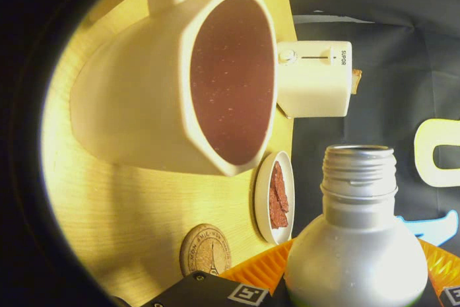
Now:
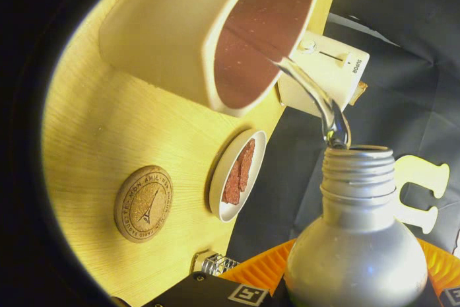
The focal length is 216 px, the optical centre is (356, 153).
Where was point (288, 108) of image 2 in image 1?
[296, 119]
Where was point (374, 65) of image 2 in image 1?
[359, 48]
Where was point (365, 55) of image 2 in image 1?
[347, 44]
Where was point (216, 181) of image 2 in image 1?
[260, 214]
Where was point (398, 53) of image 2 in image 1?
[377, 28]
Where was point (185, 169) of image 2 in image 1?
[228, 215]
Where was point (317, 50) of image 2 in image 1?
[298, 57]
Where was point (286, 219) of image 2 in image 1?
hidden
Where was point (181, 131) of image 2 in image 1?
[208, 185]
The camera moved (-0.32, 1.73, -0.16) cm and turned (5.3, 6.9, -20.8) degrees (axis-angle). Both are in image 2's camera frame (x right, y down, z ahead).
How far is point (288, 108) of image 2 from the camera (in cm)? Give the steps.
Match in image 1: (296, 119)
Lens distortion: too large to triangulate
Depth ≈ 70.5 cm
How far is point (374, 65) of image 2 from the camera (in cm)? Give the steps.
Match in image 1: (359, 48)
Lens distortion: too large to triangulate
Depth ≈ 87.0 cm
